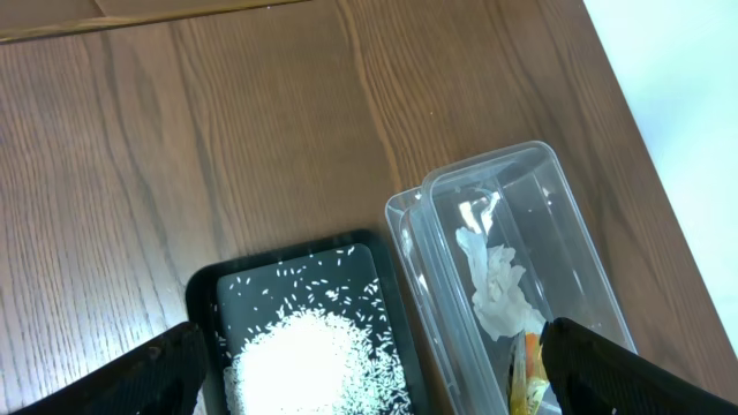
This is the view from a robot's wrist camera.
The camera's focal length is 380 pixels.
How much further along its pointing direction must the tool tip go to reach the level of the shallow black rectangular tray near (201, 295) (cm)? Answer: 21.2 cm.
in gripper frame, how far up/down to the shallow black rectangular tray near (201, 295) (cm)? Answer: Down by 15.9 cm.
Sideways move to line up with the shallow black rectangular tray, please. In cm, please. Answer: Left by 16.2 cm.
